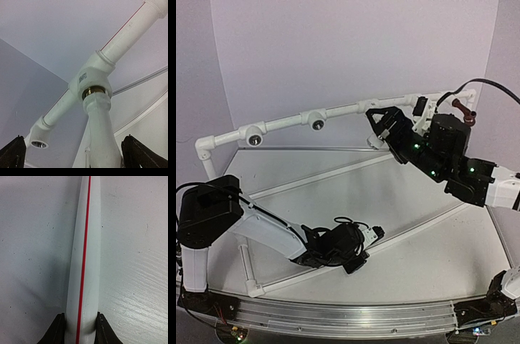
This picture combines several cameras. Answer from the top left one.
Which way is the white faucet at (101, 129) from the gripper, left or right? Right
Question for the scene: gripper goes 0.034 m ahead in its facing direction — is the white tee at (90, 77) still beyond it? Yes
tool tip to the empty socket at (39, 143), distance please Approx. 0.144 m
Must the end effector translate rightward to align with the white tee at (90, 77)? Yes
